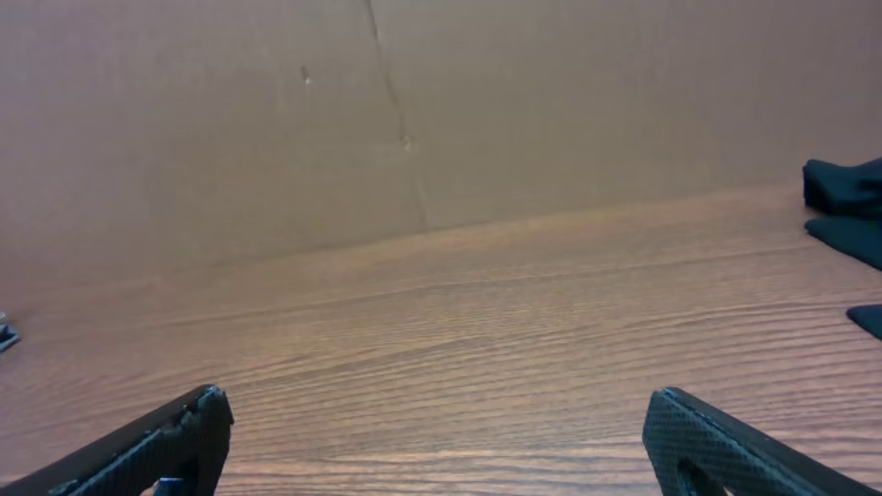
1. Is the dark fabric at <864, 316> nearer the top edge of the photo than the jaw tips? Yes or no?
Yes.
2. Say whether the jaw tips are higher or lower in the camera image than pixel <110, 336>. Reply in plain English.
The jaw tips are lower in the camera image.
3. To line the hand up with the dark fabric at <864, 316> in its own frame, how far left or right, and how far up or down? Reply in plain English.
The gripper should go 320 millimetres right and 115 millimetres down.
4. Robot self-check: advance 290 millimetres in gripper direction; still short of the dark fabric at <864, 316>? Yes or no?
no
